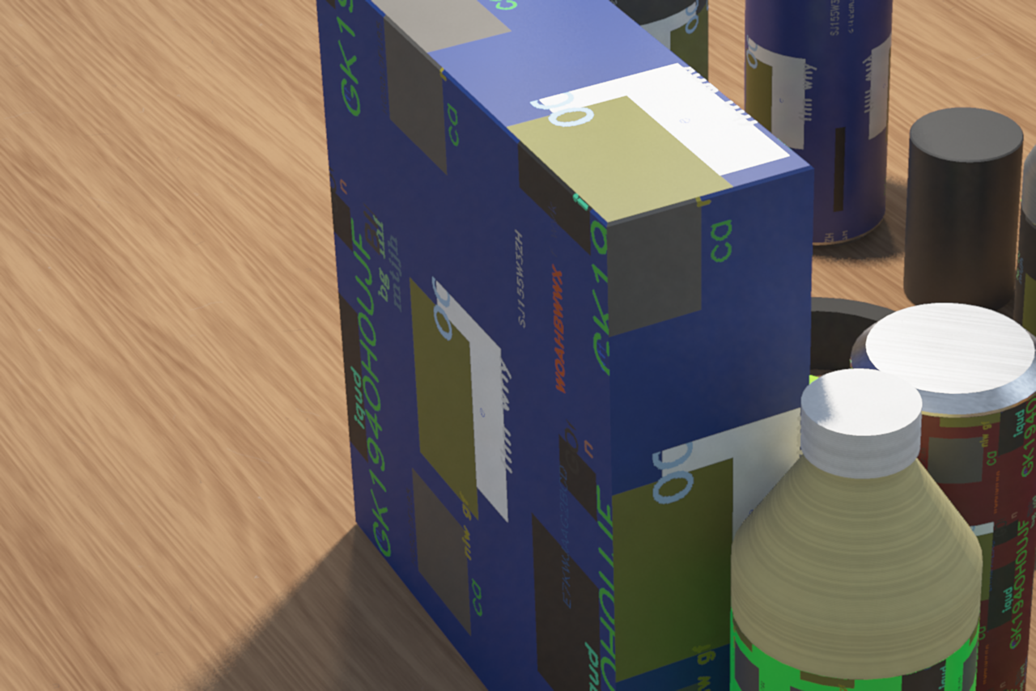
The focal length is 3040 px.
Along the camera's viewing axis, the bottle at pixel (855, 557) is 758 mm out.
Between the spot at pixel (619, 343) and the cylinder at pixel (962, 208), the one lying at greater depth is the cylinder at pixel (962, 208).
Along the camera's viewing axis, the spot at pixel (773, 452) is 801 mm out.
A string stretched from the spot at pixel (773, 452) to the cylinder at pixel (962, 208) would measure 282 mm.
The nearer to the camera, of the spot at pixel (336, 10) and the spot at pixel (767, 44), is the spot at pixel (336, 10).
In this image, the depth of the spot at pixel (38, 410) is roughly 1051 mm.
In this image, the depth of the spot at pixel (661, 658) is roughly 819 mm.
A straight line from the bottle at pixel (855, 557) to the spot at pixel (767, 44) would be 364 mm long.
